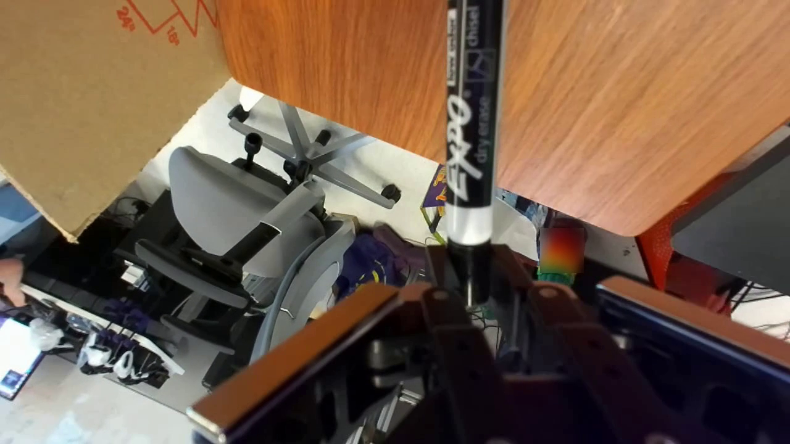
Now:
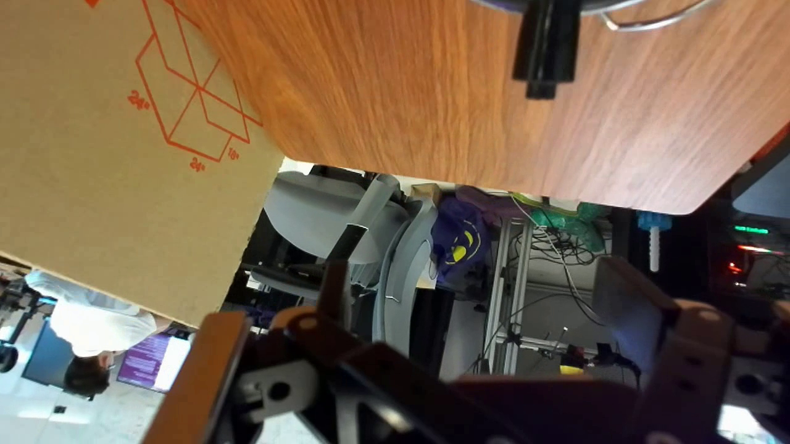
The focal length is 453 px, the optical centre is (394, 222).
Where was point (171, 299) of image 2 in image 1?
[34, 167]
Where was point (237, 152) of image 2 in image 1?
[179, 38]
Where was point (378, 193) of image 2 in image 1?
[301, 199]
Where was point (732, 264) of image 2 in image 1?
hidden
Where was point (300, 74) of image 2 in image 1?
out of view
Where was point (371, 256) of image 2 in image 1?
[273, 269]
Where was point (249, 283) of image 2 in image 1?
[125, 276]
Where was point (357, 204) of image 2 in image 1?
[275, 205]
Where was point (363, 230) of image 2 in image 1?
[275, 233]
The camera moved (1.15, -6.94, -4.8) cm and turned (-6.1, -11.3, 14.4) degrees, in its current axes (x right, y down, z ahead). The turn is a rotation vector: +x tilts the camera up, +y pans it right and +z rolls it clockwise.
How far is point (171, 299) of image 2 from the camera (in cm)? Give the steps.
Same point in image 1: (34, 167)
Lens distortion: small
Without the rotation = (34, 167) rotated by (6.1, 11.3, -14.4) degrees = (151, 199)
Disparity in y = 199 - 299 = -100 px
Pixels from centre = 199 - 222 = -23 px
Depth = (focal length * move down - pixels from centre * move ahead) / disparity = (453 * (-6.94) - (-23) * (-4.8)) / (-100) = (-3143.82 - 110.4) / (-100) = -3254.22 / (-100) = 32.5 cm
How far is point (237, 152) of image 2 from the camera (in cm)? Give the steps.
Same point in image 1: (179, 38)
Lens distortion: small
Without the rotation = (179, 38) rotated by (6.1, 11.3, -14.4) degrees = (231, 44)
Disparity in y = 44 - 152 = -108 px
Pixels from centre = 44 - 222 = -178 px
Depth = (focal length * move down - pixels from centre * move ahead) / disparity = (453 * (-6.94) - (-178) * (-4.8)) / (-108) = (-3143.82 - 854.4) / (-108) = -3998.22 / (-108) = 37.0 cm
